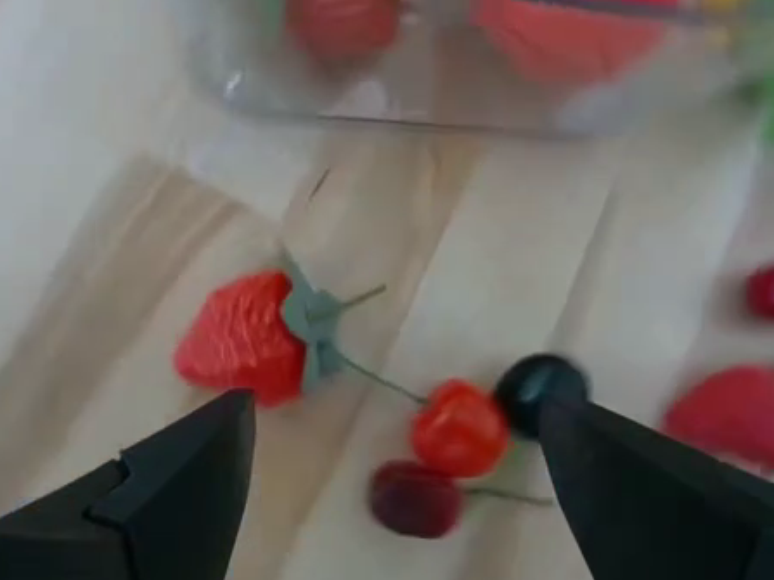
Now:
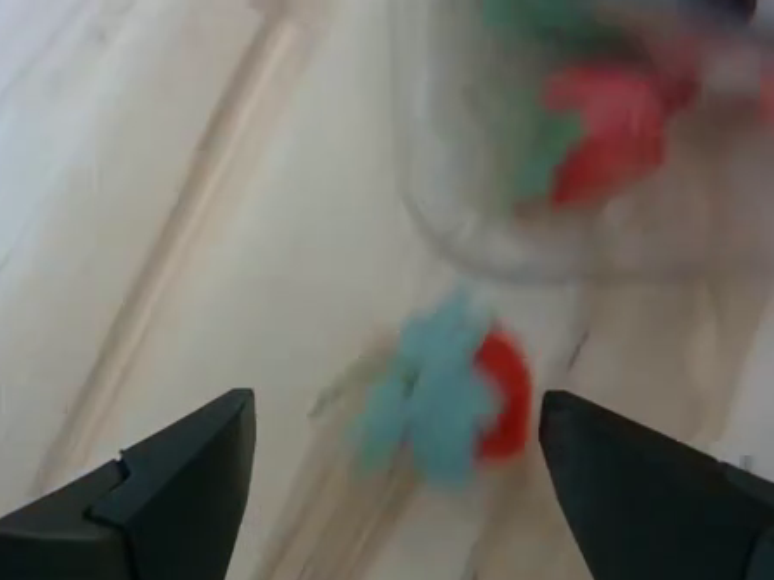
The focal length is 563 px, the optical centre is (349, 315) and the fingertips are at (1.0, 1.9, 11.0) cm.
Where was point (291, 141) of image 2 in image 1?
out of view
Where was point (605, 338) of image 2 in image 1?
[341, 174]
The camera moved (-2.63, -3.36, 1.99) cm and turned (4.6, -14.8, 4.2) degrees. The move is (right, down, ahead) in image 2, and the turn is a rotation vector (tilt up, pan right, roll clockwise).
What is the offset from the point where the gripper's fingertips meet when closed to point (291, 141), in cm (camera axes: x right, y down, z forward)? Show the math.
Same point in image 1: out of view, so can't triangulate
Depth by eye ≈ 14.5 cm
Right of the camera = (x - centre x) × depth / focal length = (291 - 349) × 14.5 / 563 = -1.5 cm
Down from the camera = (y - centre y) × depth / focal length = (141 - 315) × 14.5 / 563 = -4.5 cm
From the fingertips = (right, down, depth) - fingertips = (-1.5, -4.5, 14.5) - (1.0, 1.9, 11.0) = (-2.5, -6.4, 3.5) cm
Is that point where the fingertips would close? no
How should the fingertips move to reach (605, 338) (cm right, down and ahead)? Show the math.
Same point in image 1: (341, 174)
Lens distortion: small
Corrected for the turn = (341, 174) rotated by (-4.6, 14.8, -4.2) degrees = (479, 214)
Disparity in x = 479 - 605 = -126 px
Pixels from centre = 479 - 349 = 130 px
Depth = (focal length × move right - pixels from centre × move ahead) / disparity = (563 × (-2.63) - 130 × 1.99) / (-126) = (-1480.69 - 258.7) / (-126) = -1739.39 / (-126) = 13.8 cm
Right of the camera = (x - centre x) × depth / focal length = (605 - 349) × 13.8 / 563 = 6.3 cm
Down from the camera = (y - centre y) × depth / focal length = (338 - 315) × 13.8 / 563 = 0.6 cm
From the fingertips = (right, down, depth) - fingertips = (6.3, 0.6, 13.8) - (1.0, 1.9, 11.0) = (5.3, -1.3, 2.8) cm
Is that point where the fingertips would close? no
